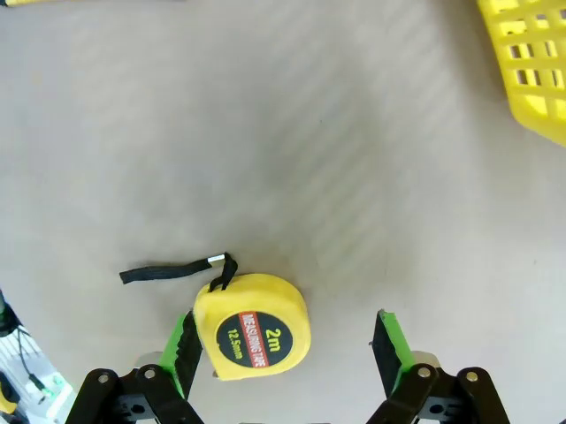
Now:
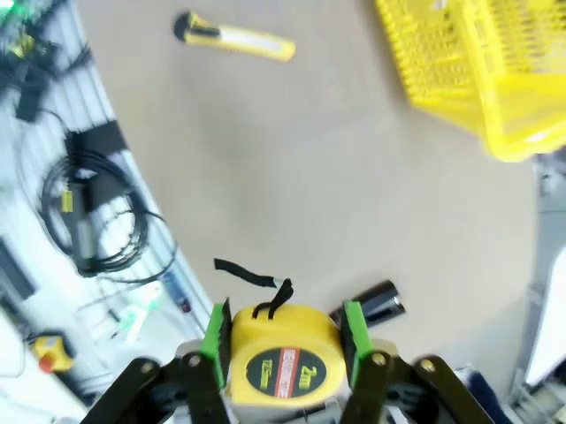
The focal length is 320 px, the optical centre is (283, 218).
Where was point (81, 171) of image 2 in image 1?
out of view
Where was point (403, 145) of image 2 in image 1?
[486, 213]
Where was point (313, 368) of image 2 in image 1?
moved
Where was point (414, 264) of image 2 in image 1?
hidden
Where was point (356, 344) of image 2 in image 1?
on the gripper
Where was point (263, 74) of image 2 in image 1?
[131, 34]
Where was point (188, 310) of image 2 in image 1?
hidden
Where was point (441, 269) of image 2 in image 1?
hidden
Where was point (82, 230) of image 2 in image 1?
out of view
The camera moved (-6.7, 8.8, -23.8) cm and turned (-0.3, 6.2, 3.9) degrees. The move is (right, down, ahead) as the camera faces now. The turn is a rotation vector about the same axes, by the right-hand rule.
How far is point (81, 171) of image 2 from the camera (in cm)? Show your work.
In image 1: out of view, so can't triangulate
Estimated depth ≈ 47.3 cm
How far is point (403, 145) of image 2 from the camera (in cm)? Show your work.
In image 1: (486, 213)
Lens distortion: too large to triangulate
Estimated depth ≈ 40.2 cm
